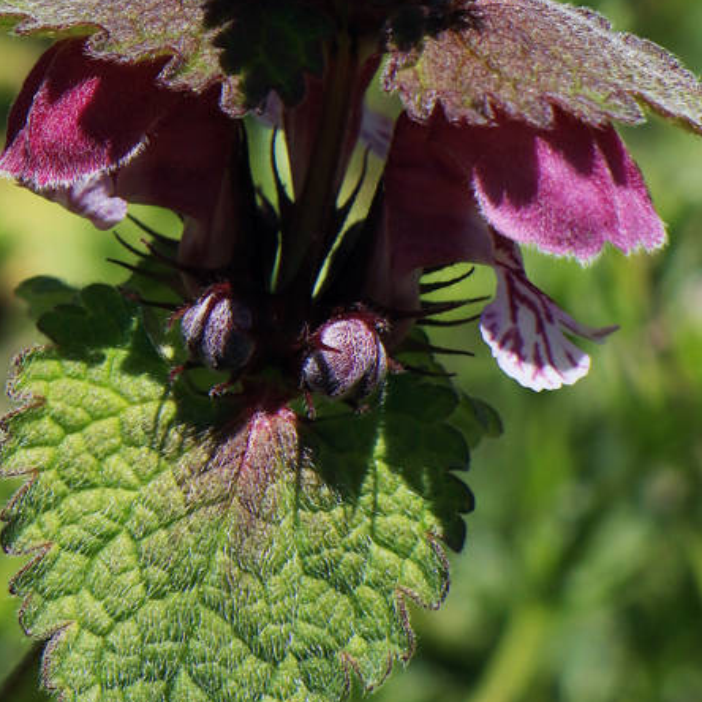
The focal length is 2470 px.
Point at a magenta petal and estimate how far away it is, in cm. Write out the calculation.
Position in the image: (558, 187)
Edge pixels: (441, 139), (664, 228)
Size in the image = √((664 - 441)² + (228 - 139)²) = 240 px
True size ≈ 1.2 cm
Depth = focal length · true size / size in the image = 2470 · 1.2 / 240 = 12.3 cm
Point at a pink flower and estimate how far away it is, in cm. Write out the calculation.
Position in the image: (505, 212)
Edge pixels: (384, 187), (650, 250)
Size in the image = √((650 - 384)² + (250 - 187)²) = 273 px
True size ≈ 1.4 cm
Depth = focal length · true size / size in the image = 2470 · 1.4 / 273 = 12.7 cm
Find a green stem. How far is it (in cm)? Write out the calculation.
Position in the image: (318, 181)
Edge pixels: (296, 291), (350, 45)
Size in the image = √((350 - 296)² + (291 - 45)²) = 252 px
True size ≈ 1.3 cm
Depth = focal length · true size / size in the image = 2470 · 1.3 / 252 = 12.7 cm
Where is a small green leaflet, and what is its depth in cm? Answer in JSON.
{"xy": [212, 557], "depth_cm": 12.7}
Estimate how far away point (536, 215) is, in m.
0.122
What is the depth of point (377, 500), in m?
0.129
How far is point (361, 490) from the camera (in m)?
0.130
